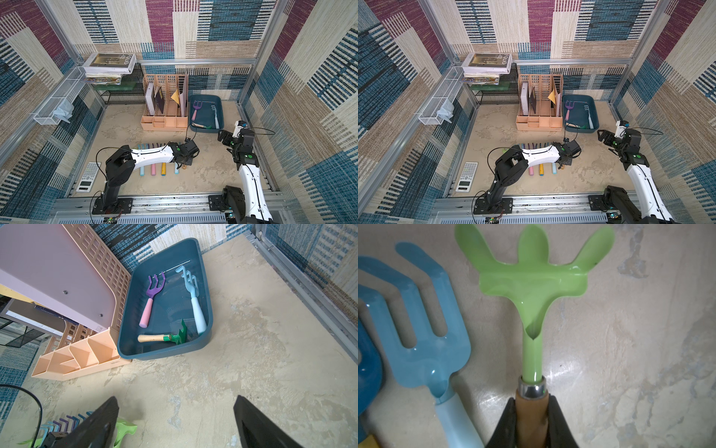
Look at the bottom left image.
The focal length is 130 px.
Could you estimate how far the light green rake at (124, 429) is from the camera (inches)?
10.2
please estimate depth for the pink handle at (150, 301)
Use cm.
43.4
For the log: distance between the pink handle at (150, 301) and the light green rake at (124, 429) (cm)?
33.9
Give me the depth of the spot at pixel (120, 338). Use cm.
33.7
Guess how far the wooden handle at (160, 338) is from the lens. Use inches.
13.6
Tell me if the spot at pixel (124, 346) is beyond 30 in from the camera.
no
